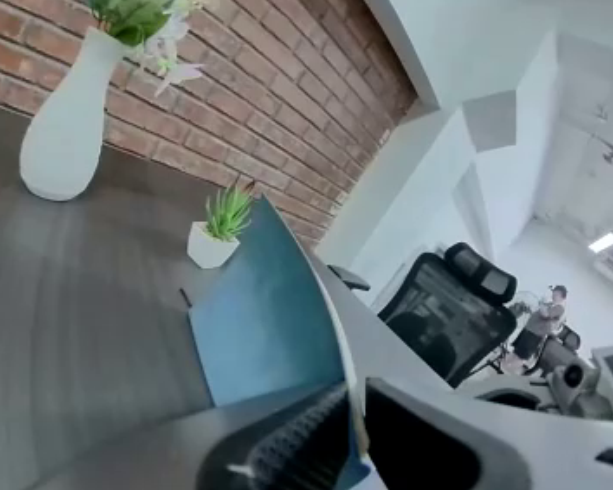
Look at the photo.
> Do you think point (393, 89) or point (535, 267) is closer to the camera?
point (393, 89)
> Which is closer to where the photo was taken from, point (518, 265) or point (288, 25)?
point (288, 25)
> Give the 3D distance separating point (288, 25) and point (518, 265). Measure in centimeters.
569.0 centimeters
